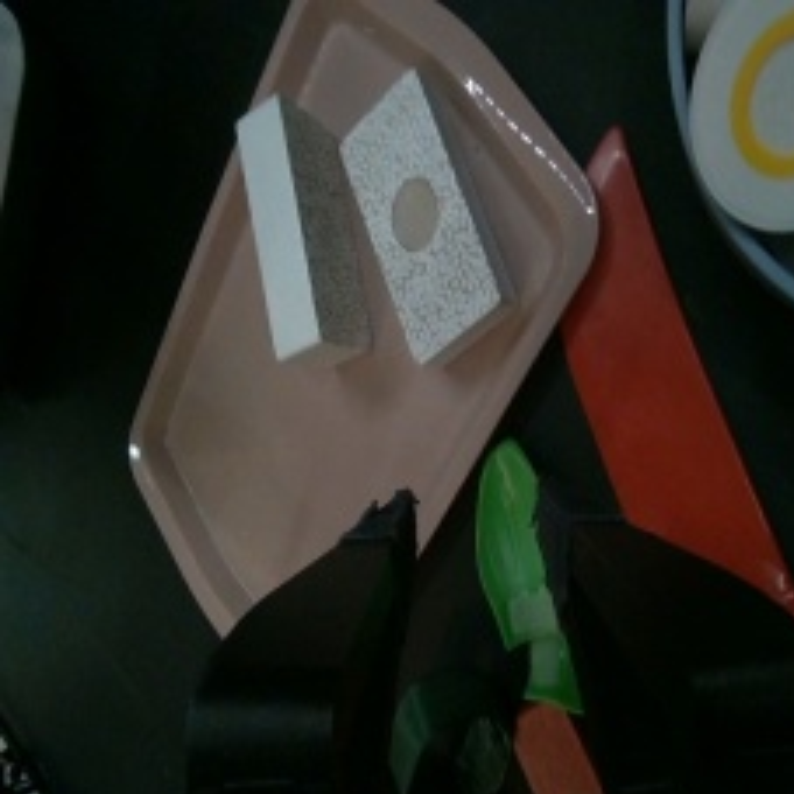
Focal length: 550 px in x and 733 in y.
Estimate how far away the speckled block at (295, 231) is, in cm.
22.4
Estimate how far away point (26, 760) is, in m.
0.358
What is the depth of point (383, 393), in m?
0.233
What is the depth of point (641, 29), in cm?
18.5
